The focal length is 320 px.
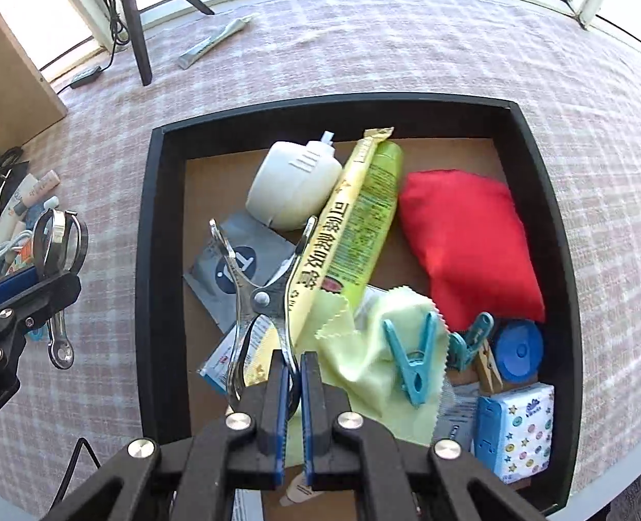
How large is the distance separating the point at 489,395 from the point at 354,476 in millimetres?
195

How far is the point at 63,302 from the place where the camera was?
11.9 cm

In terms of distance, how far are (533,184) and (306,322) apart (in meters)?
0.212

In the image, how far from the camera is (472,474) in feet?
0.169

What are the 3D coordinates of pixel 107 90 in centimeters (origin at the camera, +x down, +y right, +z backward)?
(-23.6, -27.9, -31.0)

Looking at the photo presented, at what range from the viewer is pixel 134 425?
214 millimetres

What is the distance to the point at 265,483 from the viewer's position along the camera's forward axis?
0.059 m

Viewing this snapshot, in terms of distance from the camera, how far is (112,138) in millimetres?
287

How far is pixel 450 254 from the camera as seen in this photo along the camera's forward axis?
0.186 m

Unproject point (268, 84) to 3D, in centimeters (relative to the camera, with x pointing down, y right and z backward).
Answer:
(-18.3, -5.1, -28.9)

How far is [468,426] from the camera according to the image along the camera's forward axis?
0.199 metres

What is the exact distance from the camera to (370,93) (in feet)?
0.737

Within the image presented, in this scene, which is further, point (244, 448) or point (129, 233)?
point (129, 233)

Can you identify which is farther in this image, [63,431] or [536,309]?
[63,431]

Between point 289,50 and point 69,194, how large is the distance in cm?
30.0

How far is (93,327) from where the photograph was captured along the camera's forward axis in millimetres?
236

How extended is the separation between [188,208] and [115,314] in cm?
11.8

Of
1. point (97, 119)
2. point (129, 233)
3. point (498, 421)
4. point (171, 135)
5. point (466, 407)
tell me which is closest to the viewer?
point (498, 421)

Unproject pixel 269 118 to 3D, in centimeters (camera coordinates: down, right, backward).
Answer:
(-11.4, -3.9, -23.3)

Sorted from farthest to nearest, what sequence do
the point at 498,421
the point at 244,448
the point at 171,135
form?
the point at 171,135 → the point at 498,421 → the point at 244,448

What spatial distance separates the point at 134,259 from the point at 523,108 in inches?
17.13

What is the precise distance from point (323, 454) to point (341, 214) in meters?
0.146
